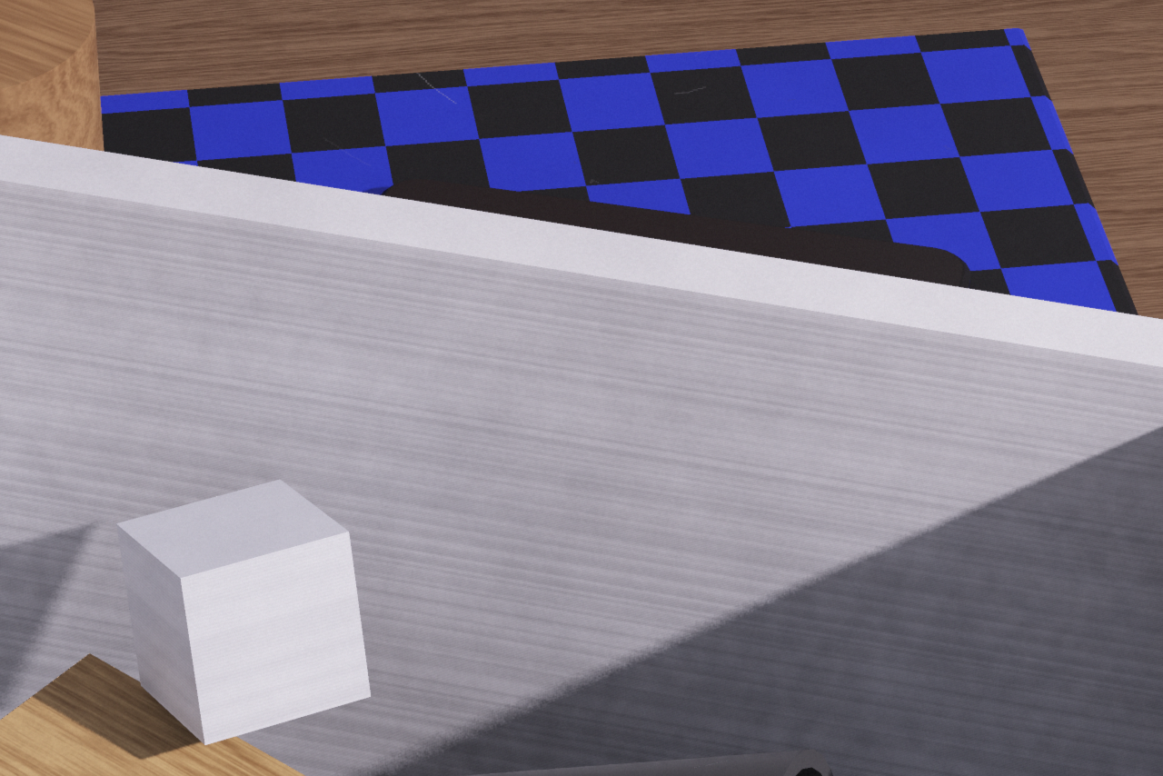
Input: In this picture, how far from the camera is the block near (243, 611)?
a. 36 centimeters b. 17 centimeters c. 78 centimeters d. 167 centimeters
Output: c
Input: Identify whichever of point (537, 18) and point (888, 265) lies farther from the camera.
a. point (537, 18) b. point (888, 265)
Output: a
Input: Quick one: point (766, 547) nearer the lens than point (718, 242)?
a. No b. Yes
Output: b
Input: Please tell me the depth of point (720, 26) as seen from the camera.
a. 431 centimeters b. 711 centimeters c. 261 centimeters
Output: c
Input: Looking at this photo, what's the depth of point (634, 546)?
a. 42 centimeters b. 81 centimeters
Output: b
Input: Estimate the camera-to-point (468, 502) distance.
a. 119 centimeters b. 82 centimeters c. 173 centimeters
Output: b
